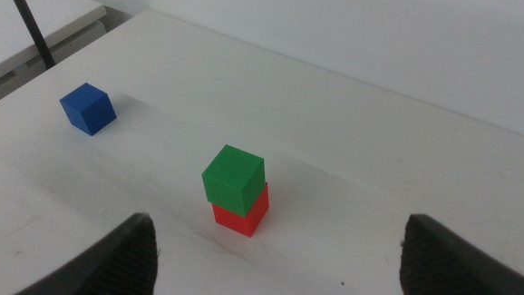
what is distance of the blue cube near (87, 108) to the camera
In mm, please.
roughly 590 mm
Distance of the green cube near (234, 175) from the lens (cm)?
roughly 44.3 cm
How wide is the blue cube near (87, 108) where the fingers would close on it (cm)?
roughly 7.4 cm
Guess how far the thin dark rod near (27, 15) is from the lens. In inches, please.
roughly 28.9 in
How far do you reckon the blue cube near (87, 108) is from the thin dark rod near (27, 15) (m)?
roughly 0.280 m
